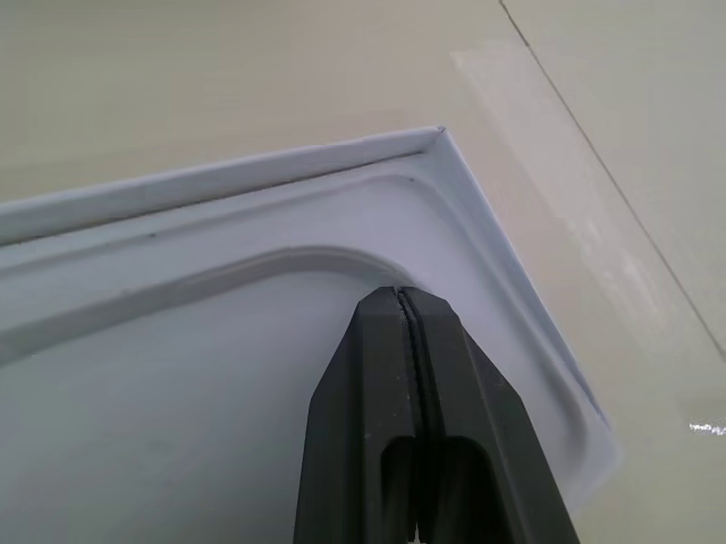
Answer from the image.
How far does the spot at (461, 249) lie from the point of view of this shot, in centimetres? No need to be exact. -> 12 centimetres
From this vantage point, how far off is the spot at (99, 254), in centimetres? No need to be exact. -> 8 centimetres
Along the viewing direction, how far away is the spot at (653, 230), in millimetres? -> 193 millimetres
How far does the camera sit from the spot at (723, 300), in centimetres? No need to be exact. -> 19 centimetres
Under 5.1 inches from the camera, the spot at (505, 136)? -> nope
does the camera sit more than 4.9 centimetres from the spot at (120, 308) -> yep
